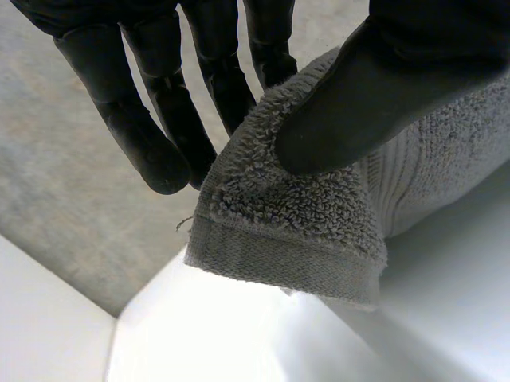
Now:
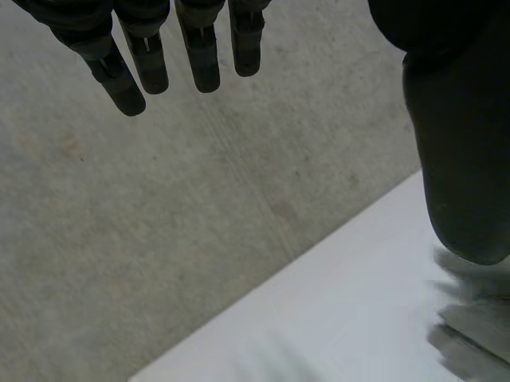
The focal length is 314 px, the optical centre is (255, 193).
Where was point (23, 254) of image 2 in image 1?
[68, 178]
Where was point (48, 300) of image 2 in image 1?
[98, 210]
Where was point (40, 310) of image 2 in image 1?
[95, 218]
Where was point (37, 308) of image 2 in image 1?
[92, 217]
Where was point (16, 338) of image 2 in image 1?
[85, 240]
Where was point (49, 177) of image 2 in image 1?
[68, 113]
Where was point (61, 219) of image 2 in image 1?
[89, 146]
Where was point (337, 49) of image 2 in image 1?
out of view
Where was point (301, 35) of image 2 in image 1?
out of view
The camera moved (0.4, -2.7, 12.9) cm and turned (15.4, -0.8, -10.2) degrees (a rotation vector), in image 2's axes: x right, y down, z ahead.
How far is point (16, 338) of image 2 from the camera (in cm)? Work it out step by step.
Match in image 1: (85, 240)
Lens distortion: small
Corrected for the turn = (85, 240) rotated by (-15.4, 0.8, 10.2) degrees = (66, 297)
Parallax in x = 66 - 16 = 50 px
Pixels from centre = 66 - 255 = -189 px
Depth = (focal length × move right - pixels from centre × move ahead) / parallax = (314 × 0.4 - (-189) × 12.9) / 50 = (125.6 - (-2438.1)) / 50 = 2563.7 / 50 = 51.3 cm
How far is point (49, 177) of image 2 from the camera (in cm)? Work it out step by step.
Match in image 1: (68, 113)
Lens distortion: small
Corrected for the turn = (68, 113) rotated by (-15.4, 0.8, 10.2) degrees = (91, 169)
Parallax in x = 91 - 49 = 42 px
Pixels from centre = 91 - 255 = -164 px
Depth = (focal length × move right - pixels from centre × move ahead) / parallax = (314 × 0.4 - (-164) × 12.9) / 42 = (125.6 - (-2115.6)) / 42 = 2241.2 / 42 = 53.4 cm
